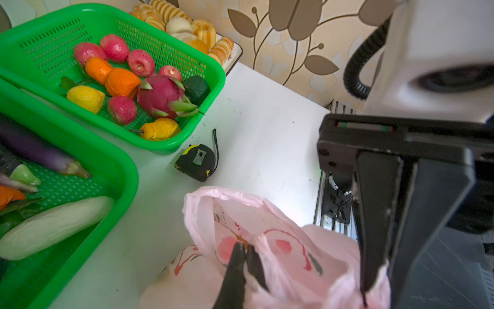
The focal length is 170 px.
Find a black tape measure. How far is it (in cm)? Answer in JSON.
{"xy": [196, 162], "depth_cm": 35.6}
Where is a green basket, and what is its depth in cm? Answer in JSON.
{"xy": [105, 20], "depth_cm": 41.8}
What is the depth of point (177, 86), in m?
0.360
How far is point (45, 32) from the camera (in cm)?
34.7
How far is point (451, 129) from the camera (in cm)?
8.1
